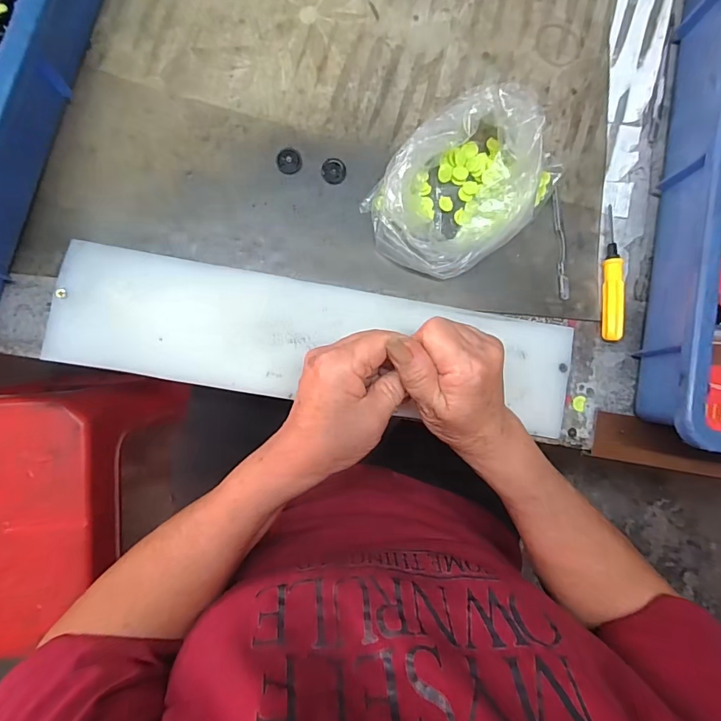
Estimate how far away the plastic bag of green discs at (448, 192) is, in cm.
34.5
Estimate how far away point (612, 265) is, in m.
0.371
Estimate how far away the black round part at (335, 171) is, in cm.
36.4
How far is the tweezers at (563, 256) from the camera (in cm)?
38.2
